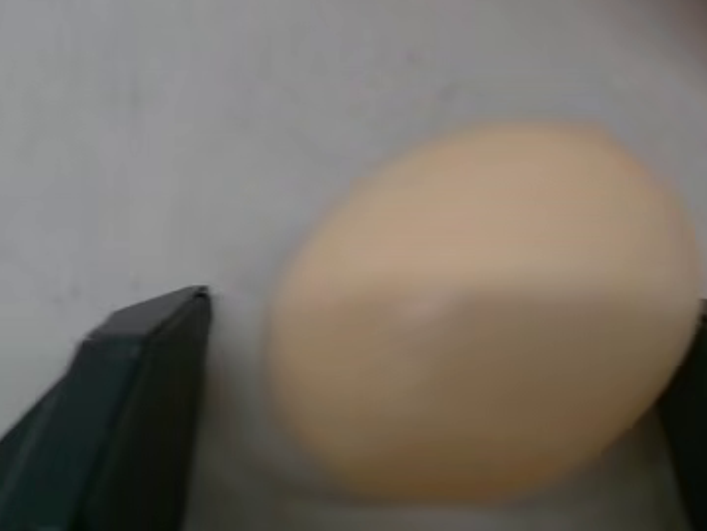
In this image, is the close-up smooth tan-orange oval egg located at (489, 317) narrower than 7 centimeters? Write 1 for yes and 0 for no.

1

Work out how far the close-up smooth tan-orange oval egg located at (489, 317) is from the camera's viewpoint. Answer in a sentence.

The camera sees the close-up smooth tan-orange oval egg located at (489, 317) at a depth of 7.3 centimeters.

